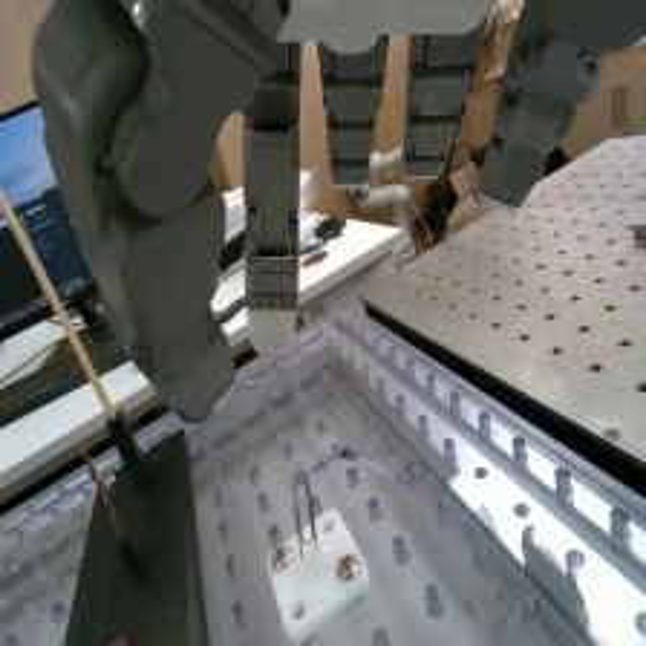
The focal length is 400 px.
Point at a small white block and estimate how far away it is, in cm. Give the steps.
Location: (318, 581)
Opposite edges: (269, 574), (351, 533)
Apparent size = √((351 − 269)² + (574 − 533)²) = 92 px
Physical size ≈ 4.1 cm
Distance = focal length × physical size / apparent size = 400 × 4.1 / 92 = 17.8 cm
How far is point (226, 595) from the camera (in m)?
0.192
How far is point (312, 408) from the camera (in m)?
0.290
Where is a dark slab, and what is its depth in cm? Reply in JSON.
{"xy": [142, 549], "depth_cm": 22.4}
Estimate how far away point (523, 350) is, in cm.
25.5
